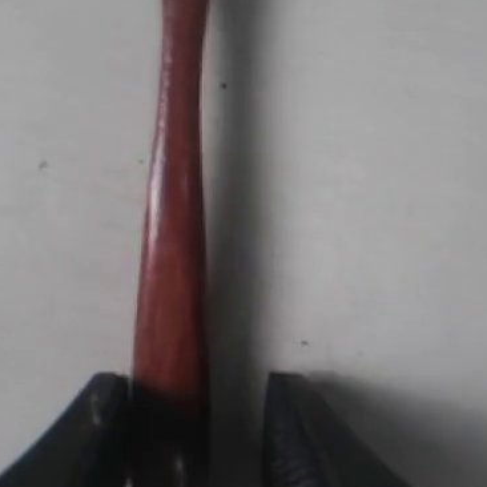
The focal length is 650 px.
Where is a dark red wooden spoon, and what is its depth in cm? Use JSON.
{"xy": [169, 458], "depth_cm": 11.4}
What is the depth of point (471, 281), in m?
0.12
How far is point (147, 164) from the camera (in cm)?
12.5
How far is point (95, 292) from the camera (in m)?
0.13
